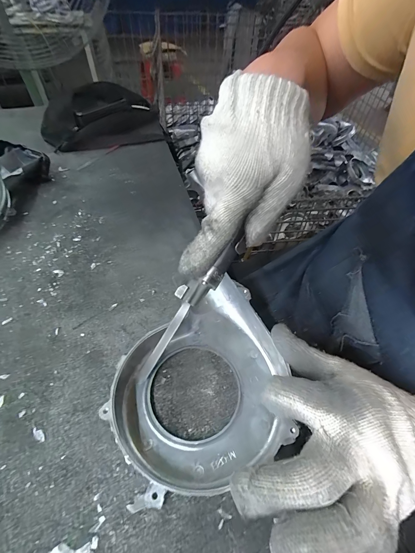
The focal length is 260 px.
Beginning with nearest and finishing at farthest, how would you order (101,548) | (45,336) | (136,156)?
(101,548) < (45,336) < (136,156)

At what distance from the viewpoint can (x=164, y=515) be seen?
18.9cm

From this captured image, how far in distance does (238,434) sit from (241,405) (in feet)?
0.077

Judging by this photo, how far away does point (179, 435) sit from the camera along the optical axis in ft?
0.727

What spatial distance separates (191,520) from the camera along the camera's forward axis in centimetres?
18.8

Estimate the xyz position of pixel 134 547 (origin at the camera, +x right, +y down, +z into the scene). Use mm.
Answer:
(-50, 185, 178)

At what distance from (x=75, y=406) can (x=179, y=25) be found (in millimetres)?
1707

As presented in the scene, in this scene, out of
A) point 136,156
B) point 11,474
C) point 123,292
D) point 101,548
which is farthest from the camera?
point 136,156

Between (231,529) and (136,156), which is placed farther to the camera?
(136,156)

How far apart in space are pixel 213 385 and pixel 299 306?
0.586ft

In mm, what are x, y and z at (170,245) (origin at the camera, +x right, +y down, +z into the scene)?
(-55, -45, 380)

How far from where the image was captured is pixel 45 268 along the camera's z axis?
13.38 inches

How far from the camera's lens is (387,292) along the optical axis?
28.4cm

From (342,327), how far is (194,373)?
0.616ft

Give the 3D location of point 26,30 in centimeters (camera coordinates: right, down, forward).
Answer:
(-128.4, -174.1, 184.5)

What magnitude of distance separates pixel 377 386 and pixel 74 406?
0.258m

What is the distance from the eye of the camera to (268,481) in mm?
160

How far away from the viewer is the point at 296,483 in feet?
0.508

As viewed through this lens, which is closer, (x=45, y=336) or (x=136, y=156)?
(x=45, y=336)

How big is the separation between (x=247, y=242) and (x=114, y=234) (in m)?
0.232

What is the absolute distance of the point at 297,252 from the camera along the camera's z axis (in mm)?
422

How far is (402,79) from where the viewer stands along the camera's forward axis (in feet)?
0.767

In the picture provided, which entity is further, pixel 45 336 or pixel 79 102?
pixel 79 102
